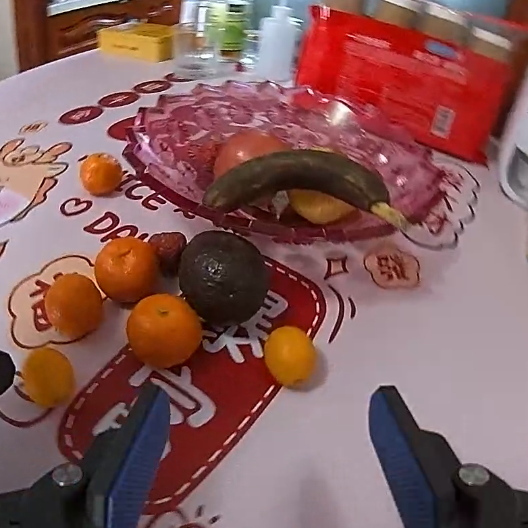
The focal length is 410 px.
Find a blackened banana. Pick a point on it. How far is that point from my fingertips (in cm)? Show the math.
Where the fingertips would meet: at (272, 399), depth ≈ 12.9 cm
Blackened banana: at (294, 175), depth ≈ 29.4 cm
Forward = object depth - fingertip depth = 29.4 - 12.9 = 16.5 cm
Right of the fingertips ≈ 1.8 cm
Down from the fingertips ≈ -11.7 cm
Total distance = √(forward² + right² + down²) = √(16.5² + 1.8² + (-11.7)²) = 20.3 cm
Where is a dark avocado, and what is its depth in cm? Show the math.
Location: (221, 275)
Opposite edges: (188, 304), (257, 250)
Size in the image = √((257 - 188)² + (304 - 250)²) = 88 px
Actual size ≈ 5.4 cm
Depth = focal length × actual size / size in the image = 410 × 5.4 / 88 = 25.2 cm
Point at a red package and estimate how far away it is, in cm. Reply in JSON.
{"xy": [402, 77], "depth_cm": 47.3}
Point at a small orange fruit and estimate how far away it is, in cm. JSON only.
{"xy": [289, 355], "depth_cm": 23.9}
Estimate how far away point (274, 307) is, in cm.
29.4
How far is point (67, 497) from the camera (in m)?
0.068
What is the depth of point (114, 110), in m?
0.496
